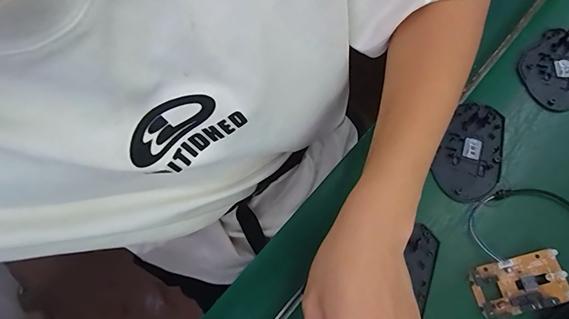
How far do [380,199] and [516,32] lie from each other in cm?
31.5

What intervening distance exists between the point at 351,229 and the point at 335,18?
0.158 meters

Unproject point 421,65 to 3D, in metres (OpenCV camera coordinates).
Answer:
(0.111, -0.077, 0.288)

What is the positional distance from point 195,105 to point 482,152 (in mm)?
289

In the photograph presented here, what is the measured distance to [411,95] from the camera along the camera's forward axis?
0.284 meters

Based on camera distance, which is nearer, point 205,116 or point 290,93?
point 205,116

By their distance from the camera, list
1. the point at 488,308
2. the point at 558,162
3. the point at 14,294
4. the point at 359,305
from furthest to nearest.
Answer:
the point at 14,294 → the point at 558,162 → the point at 488,308 → the point at 359,305

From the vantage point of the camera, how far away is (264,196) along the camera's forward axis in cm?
46.5

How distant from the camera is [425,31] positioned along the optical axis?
0.287 meters

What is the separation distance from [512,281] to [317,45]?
0.266 metres

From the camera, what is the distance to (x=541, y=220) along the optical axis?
0.333m

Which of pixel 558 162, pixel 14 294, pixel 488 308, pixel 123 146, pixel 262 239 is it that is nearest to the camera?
pixel 123 146

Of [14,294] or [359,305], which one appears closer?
[359,305]

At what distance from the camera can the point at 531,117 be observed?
0.374 meters

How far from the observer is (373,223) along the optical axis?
27.2 cm

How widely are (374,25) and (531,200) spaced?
9.10 inches

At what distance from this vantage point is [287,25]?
23.3cm

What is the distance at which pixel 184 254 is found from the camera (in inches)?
19.15

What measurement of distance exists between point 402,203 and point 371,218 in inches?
1.02

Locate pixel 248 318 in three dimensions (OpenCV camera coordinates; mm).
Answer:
(-31, 145, 354)

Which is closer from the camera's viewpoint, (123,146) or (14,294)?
(123,146)

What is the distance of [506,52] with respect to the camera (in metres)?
0.412

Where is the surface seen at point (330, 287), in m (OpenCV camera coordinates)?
(0.034, 0.092, 0.270)
